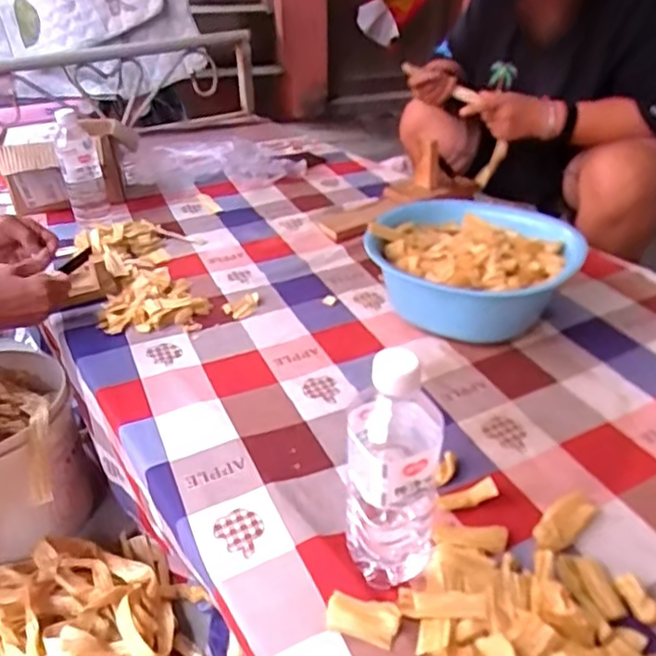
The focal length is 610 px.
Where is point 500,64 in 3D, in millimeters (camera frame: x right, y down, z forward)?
(343, -524, 1218)

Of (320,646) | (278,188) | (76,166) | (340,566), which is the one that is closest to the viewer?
(320,646)

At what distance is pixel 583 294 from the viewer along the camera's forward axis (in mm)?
878

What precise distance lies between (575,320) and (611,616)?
0.421 meters

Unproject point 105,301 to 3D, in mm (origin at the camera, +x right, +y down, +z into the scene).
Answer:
(-327, -39, 898)

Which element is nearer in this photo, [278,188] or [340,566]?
[340,566]

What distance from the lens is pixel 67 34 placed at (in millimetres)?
1925

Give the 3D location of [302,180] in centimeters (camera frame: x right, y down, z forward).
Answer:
(-5.1, -29.7, 123.4)

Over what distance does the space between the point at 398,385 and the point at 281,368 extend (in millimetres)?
375

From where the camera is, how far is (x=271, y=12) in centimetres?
231.7

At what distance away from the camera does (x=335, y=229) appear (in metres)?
1.044

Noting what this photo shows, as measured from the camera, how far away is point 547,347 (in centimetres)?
76.5

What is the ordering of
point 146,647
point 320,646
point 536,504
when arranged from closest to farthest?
point 320,646
point 536,504
point 146,647

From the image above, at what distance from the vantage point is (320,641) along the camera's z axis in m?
0.463

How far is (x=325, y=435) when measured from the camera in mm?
655

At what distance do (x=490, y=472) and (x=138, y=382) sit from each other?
424 mm

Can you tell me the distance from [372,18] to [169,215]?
1.664 metres

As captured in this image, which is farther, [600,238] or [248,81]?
[248,81]

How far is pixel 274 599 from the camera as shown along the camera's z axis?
494mm

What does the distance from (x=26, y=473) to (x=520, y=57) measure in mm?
1124

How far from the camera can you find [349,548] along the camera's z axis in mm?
534

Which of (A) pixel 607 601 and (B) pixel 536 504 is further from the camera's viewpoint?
(B) pixel 536 504

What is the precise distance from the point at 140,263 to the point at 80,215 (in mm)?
238
